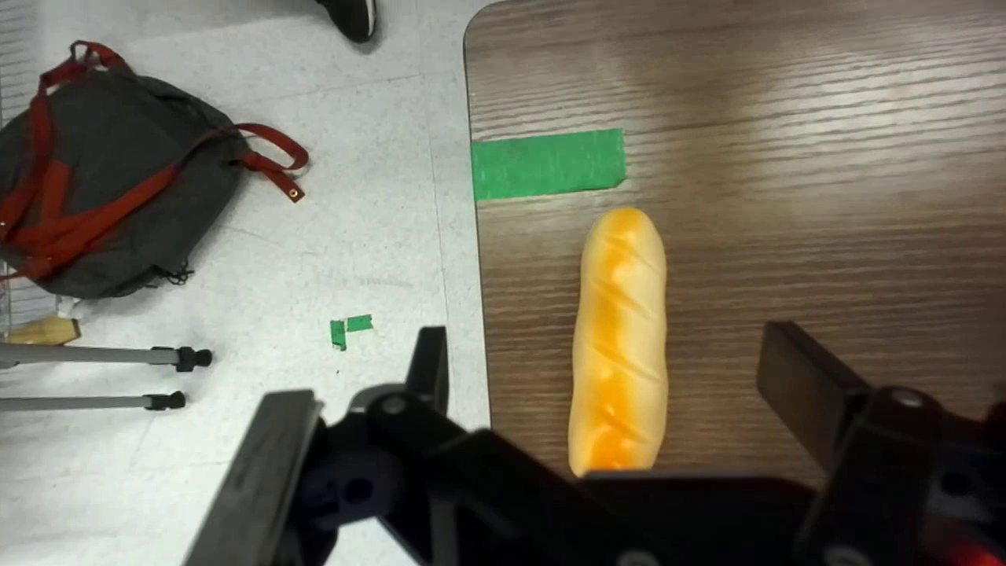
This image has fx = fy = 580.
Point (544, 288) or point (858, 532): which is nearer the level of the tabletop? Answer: point (544, 288)
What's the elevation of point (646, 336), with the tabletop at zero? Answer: 31mm
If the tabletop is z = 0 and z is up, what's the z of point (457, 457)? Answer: 142mm
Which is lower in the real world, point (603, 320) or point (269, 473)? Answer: point (603, 320)
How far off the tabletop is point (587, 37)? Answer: 0mm
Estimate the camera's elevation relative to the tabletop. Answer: 233mm
